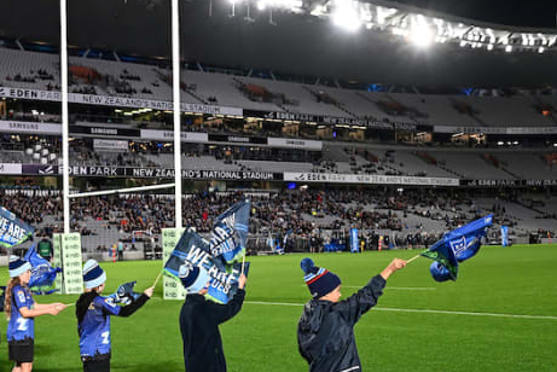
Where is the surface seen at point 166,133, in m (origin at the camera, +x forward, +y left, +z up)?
(60.81, 8.97, 4.21)

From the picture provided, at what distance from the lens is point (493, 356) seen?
37.0 feet

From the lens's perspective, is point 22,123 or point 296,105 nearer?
point 22,123

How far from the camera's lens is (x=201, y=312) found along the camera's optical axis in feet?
22.3

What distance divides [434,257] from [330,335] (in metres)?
1.01

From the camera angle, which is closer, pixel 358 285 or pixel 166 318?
pixel 166 318

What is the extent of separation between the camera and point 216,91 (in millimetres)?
65346

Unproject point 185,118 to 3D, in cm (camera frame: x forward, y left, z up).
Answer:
(6471, 790, 570)

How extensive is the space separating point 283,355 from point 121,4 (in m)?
48.3

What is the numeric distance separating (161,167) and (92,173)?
6.74m

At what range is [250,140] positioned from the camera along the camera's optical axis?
215 ft

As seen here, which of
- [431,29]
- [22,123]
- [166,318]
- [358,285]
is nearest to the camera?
[166,318]

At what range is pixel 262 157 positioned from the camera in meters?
66.6

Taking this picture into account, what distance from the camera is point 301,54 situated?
230 feet

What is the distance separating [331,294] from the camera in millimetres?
5691

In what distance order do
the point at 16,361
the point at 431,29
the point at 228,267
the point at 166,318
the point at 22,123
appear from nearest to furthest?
the point at 228,267 → the point at 16,361 → the point at 166,318 → the point at 22,123 → the point at 431,29

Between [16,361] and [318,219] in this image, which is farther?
[318,219]

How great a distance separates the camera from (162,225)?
53.0 meters

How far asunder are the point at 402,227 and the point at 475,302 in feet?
144

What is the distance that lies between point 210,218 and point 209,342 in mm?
48971

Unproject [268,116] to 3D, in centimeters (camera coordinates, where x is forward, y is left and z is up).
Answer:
(6674, 86, 609)

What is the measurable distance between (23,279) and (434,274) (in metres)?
4.91

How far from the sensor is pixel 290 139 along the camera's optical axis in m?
67.9
